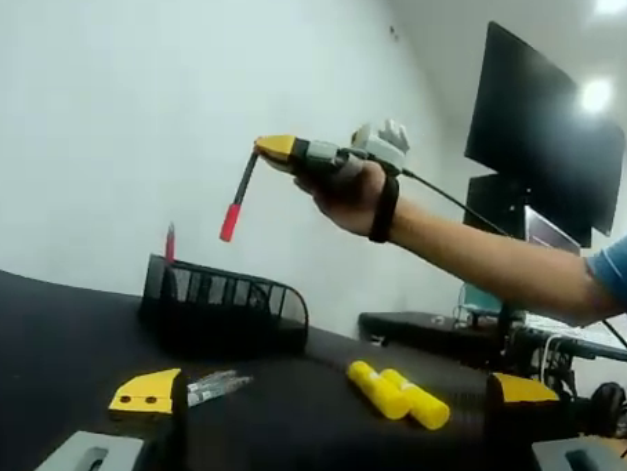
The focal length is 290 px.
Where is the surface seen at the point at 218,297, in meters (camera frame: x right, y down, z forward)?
(-0.133, 0.085, 0.386)

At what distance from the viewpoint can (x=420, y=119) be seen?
5.428 ft

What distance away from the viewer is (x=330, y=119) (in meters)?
0.969

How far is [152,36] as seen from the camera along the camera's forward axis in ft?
1.426

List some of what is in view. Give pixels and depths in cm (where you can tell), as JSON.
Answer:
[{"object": "plain white wall", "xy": [100, 80]}, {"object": "black mesh holder", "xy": [224, 308]}, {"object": "red-tipped pen", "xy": [238, 199]}, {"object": "red pen", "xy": [170, 243], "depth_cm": 33.6}, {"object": "dark monitor", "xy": [542, 136], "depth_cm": 48.6}]

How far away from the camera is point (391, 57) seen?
4.307 ft

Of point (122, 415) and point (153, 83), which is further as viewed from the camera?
point (153, 83)

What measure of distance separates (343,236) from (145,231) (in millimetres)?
738

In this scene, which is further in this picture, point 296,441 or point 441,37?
point 441,37

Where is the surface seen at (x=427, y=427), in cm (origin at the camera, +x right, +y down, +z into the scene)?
(10.2, 17.9, 21.4)

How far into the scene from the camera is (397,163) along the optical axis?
34.4cm

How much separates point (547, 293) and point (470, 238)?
0.367ft

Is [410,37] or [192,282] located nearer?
[192,282]

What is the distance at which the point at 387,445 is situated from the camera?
0.182 meters

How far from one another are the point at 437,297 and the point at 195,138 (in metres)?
2.241

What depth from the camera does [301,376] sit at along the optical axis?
32.3cm

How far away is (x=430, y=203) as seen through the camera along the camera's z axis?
186.7cm

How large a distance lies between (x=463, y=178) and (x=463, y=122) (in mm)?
469
